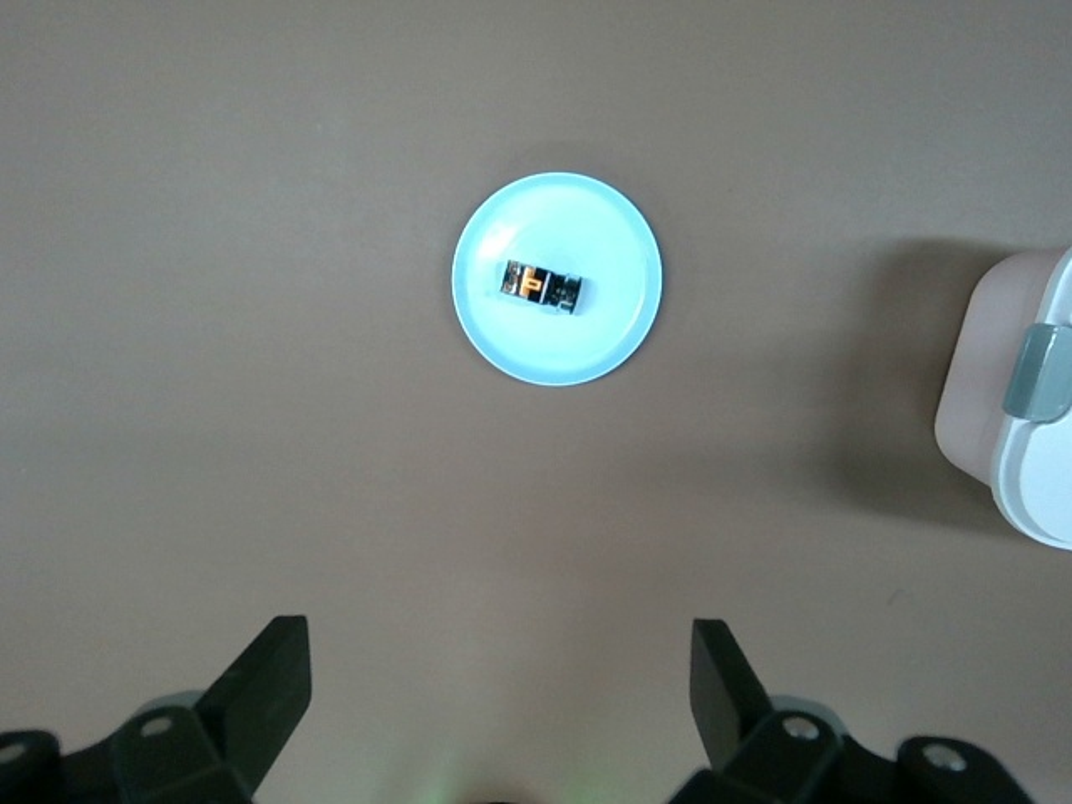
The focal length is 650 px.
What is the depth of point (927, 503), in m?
0.611
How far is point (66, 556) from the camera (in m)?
0.668
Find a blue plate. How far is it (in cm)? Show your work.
Location: (556, 221)
Endpoints: (556, 173), (556, 384)
Span in pixels = 384 - 173 = 211 px
Real span ~ 18.5 cm
Depth = focal length * real span / span in pixels = 650 * 18.5 / 211 = 57.0 cm
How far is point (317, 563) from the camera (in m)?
0.655
